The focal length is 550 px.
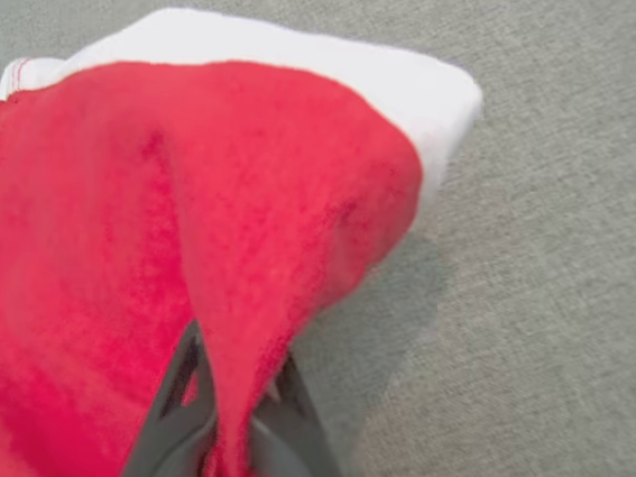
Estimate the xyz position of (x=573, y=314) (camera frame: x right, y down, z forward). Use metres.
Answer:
(0.065, 0.020, 0.153)

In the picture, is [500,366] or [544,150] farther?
[544,150]

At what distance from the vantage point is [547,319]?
0.153m

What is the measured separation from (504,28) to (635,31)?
0.038 m

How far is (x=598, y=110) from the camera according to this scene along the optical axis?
18.1 cm

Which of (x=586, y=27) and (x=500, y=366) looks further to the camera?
(x=586, y=27)

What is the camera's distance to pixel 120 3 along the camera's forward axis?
25.4 cm

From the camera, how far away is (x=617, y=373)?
0.144 meters

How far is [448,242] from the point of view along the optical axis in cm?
16.8

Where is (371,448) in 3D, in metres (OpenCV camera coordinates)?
(0.014, 0.055, 0.146)

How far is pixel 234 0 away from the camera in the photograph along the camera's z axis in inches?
9.30

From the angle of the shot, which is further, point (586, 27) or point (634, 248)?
point (586, 27)

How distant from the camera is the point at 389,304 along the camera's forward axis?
16.2 centimetres

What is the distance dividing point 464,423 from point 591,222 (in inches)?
2.59

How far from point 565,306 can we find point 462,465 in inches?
1.93

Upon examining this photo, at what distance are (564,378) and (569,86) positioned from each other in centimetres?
9.2

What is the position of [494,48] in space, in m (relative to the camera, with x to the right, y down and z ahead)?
(0.056, -0.062, 0.198)

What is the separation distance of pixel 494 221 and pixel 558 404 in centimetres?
5.3

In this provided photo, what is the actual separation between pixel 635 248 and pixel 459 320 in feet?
0.159

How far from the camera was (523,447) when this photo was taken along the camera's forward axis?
0.460 feet

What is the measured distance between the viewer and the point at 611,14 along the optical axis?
0.197 metres
